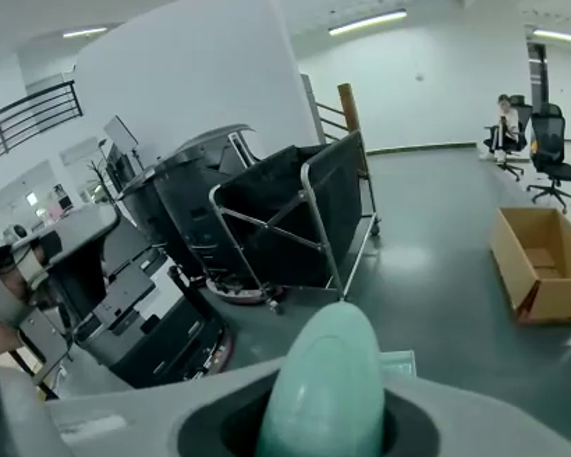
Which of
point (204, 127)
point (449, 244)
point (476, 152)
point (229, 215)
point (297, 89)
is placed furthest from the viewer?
point (476, 152)

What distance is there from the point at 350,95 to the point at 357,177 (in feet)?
6.181

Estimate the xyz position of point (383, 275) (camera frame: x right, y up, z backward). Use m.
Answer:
(0.594, -0.279, -1.169)

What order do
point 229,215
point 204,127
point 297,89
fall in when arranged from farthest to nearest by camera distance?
point 204,127 → point 297,89 → point 229,215

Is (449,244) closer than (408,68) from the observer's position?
Yes

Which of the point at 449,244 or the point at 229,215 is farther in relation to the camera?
the point at 449,244

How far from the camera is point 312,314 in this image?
1.121 m

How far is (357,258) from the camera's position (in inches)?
44.15

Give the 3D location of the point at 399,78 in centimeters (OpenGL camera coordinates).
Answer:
(178.5, 257.2, -287.6)

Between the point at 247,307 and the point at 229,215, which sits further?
the point at 247,307

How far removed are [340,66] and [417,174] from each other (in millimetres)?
2491

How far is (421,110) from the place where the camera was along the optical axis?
2937 mm

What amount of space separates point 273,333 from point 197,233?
736 millimetres

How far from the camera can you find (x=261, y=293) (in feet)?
4.038

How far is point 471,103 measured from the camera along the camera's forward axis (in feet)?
7.975

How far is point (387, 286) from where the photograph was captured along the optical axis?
1084 millimetres

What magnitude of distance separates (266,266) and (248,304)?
1.505 ft

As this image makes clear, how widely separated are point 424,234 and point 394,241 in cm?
23.0

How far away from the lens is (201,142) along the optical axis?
1.016m

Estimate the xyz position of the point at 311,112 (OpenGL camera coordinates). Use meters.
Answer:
(0.170, 0.859, -1.467)

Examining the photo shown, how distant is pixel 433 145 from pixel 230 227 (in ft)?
12.548

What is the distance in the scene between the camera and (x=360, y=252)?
115.5cm

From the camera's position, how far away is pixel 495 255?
853 mm
